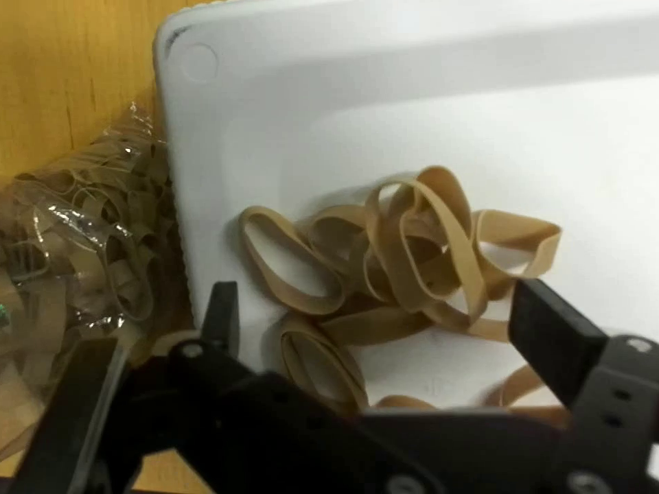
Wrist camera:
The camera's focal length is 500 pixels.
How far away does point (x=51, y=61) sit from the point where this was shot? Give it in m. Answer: 0.334m
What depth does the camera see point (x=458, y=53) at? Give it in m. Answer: 0.180m
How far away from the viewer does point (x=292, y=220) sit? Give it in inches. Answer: 8.0in
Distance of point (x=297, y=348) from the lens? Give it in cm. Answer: 21.5cm
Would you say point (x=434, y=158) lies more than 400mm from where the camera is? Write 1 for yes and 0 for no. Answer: 0
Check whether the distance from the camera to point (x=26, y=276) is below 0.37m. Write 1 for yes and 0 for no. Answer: 1
